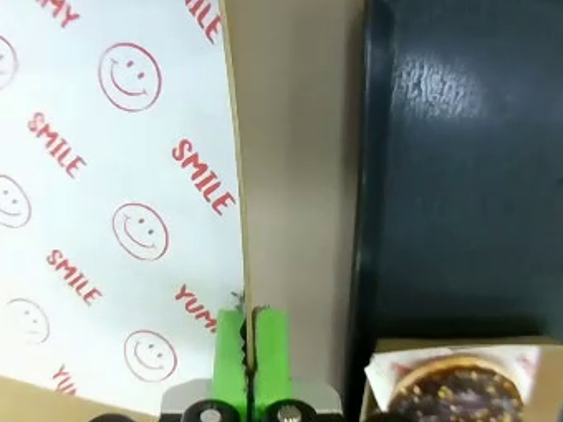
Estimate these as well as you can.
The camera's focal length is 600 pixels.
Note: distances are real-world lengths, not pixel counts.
The spot at pixel (492, 396) to the spot at pixel (404, 406), how far? A rough figure will do. Answer in a sentence. The segment joining the spot at pixel (492, 396) and the spot at pixel (404, 406) has a length of 57 mm.
If I'm looking through this camera, how far away is the sprinkled chocolate donut at (454, 399)? A rough figure will do. Answer in a sentence. The range from the camera to the sprinkled chocolate donut at (454, 399) is 346 mm.
What's the as-the-crow-flies distance from the sprinkled chocolate donut at (454, 399) to the spot at pixel (416, 305)? A rough figure will do. Answer in a sentence. As the crow flies, the sprinkled chocolate donut at (454, 399) to the spot at pixel (416, 305) is 64 mm.
Can you tell how far the spot at pixel (492, 396) is from the camera? A rough figure will do. Answer in a sentence. As far as I can tell, the spot at pixel (492, 396) is 347 mm from the camera.
Where along the depth axis is the spot at pixel (411, 95), counting from the camera? A rough figure will do. Answer in a sentence. Looking through the camera, the spot at pixel (411, 95) is about 320 mm away.
Checking: how far is the spot at pixel (416, 305) from my camera right now? A rough figure will do. Answer in a sentence. In camera coordinates, the spot at pixel (416, 305) has a depth of 363 mm.
